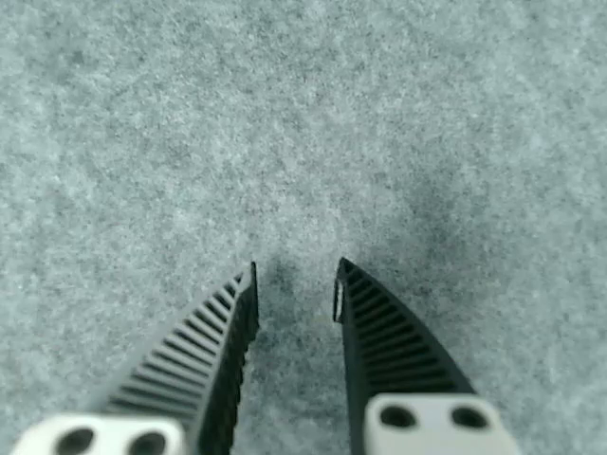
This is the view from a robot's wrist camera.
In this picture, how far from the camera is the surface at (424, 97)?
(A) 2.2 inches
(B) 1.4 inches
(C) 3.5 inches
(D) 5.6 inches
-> D
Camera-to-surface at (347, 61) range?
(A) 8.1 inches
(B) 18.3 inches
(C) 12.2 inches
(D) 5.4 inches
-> D
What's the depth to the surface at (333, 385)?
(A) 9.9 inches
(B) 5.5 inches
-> B
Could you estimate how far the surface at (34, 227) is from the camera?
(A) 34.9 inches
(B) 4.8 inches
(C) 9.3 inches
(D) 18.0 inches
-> B
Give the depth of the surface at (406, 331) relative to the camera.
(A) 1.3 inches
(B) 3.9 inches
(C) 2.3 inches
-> B
